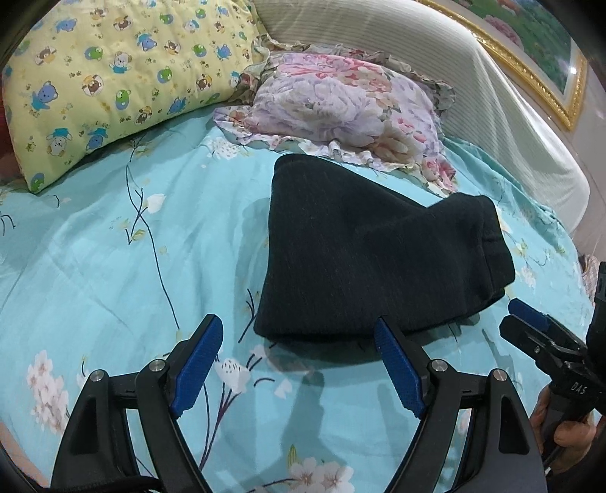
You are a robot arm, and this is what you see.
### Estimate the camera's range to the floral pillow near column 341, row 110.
32.7 centimeters

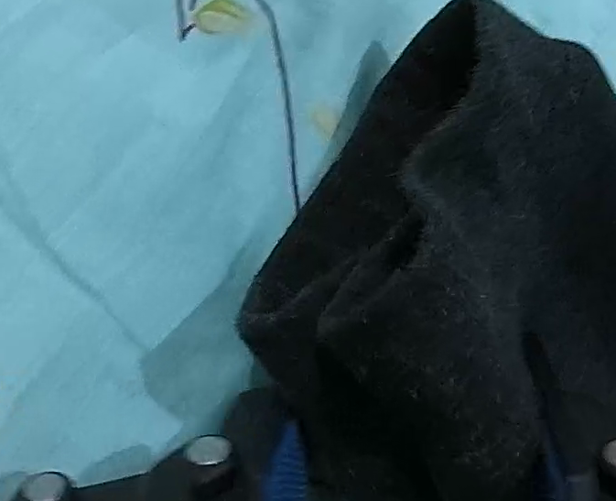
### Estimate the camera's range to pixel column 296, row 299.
10.5 centimeters

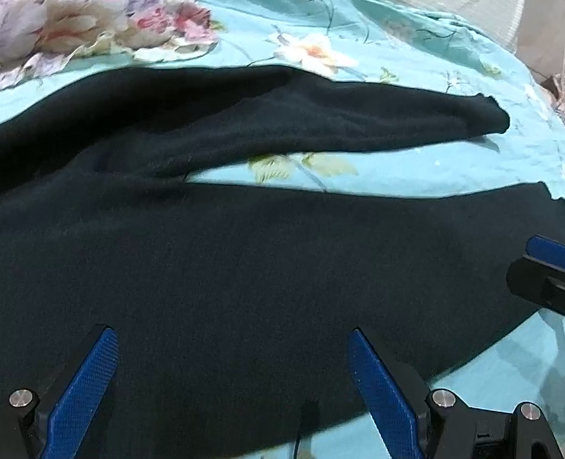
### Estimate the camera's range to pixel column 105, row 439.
10.8 centimeters

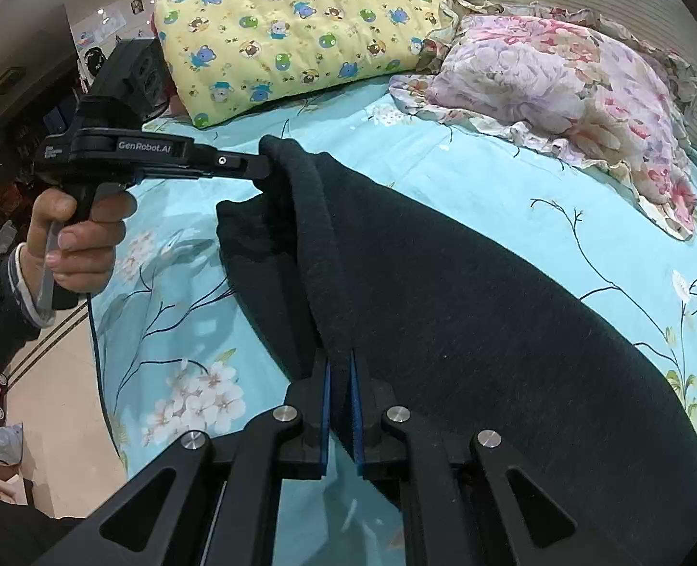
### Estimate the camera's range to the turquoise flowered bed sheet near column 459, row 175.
25.8 centimeters

